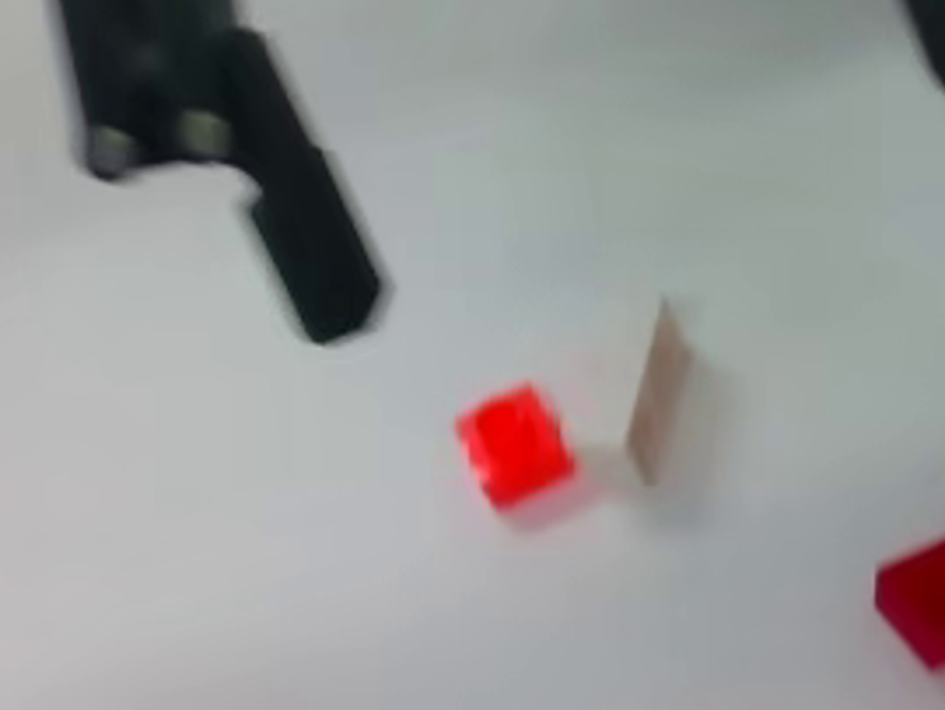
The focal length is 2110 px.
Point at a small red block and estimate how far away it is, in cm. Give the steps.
Location: (512, 435)
Opposite edges: (495, 398), (538, 494)
Apparent span = √((538 − 495)² + (494 − 398)²) = 105 px
Actual span ≈ 1.8 cm
Depth = focal length × actual span / apparent span = 2110 × 1.8 / 105 = 36.2 cm
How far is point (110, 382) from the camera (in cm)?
40.4
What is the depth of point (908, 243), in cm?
37.0
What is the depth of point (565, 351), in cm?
37.6
